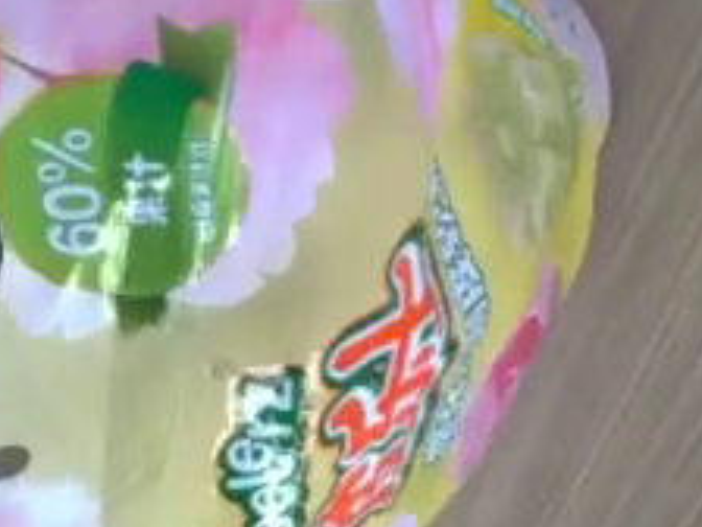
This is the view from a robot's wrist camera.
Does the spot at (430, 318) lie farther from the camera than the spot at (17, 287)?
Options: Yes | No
Yes
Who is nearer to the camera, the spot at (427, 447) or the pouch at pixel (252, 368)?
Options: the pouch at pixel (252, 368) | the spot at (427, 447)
the pouch at pixel (252, 368)
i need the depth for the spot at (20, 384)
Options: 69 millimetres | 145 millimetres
145 millimetres
